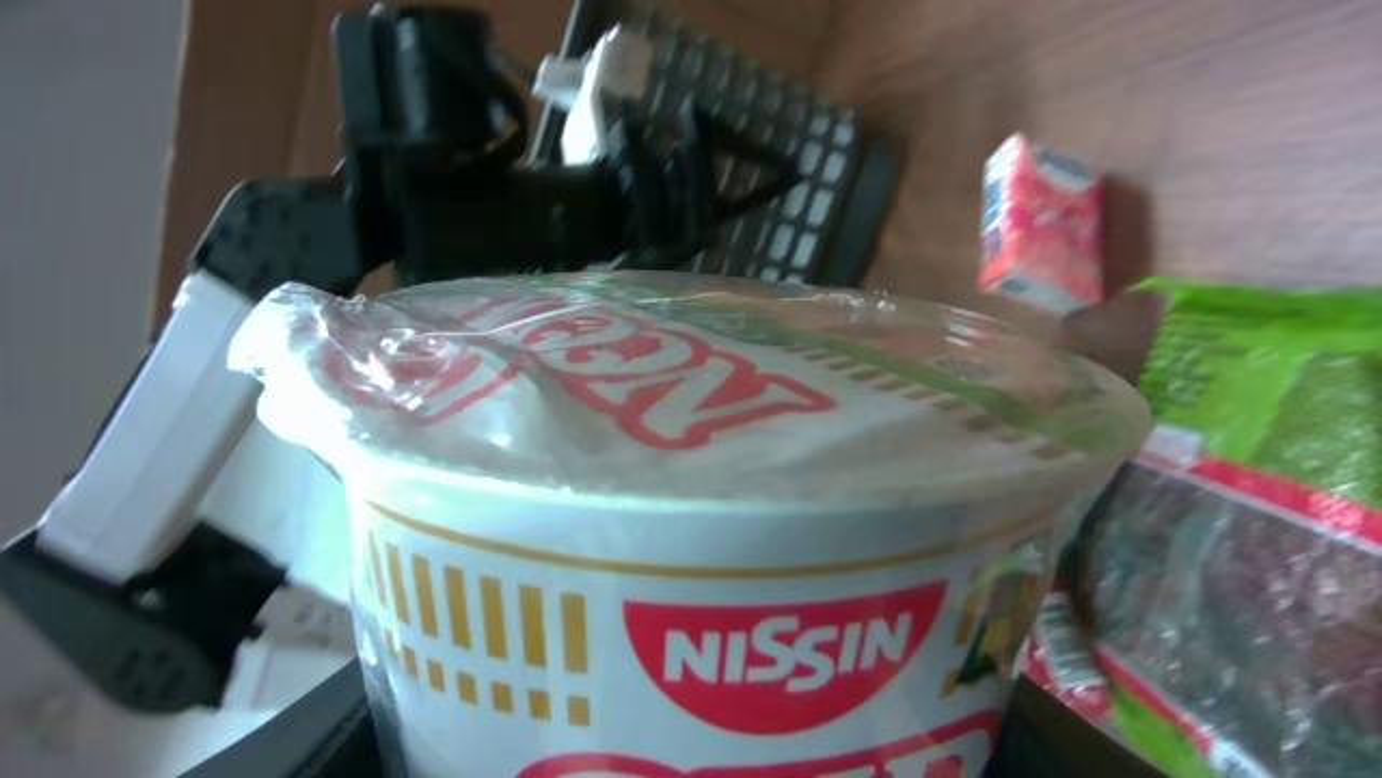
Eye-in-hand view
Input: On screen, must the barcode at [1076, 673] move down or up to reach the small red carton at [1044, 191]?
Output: Up
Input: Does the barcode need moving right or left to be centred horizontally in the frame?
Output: Left
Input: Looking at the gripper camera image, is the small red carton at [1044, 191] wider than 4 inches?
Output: No
